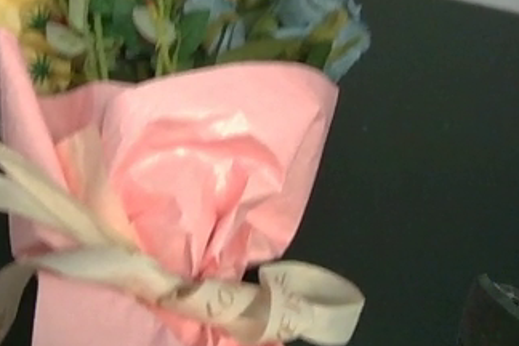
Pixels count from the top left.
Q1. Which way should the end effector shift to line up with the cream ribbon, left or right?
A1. right

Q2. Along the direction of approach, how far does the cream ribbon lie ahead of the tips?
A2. around 15.3 cm

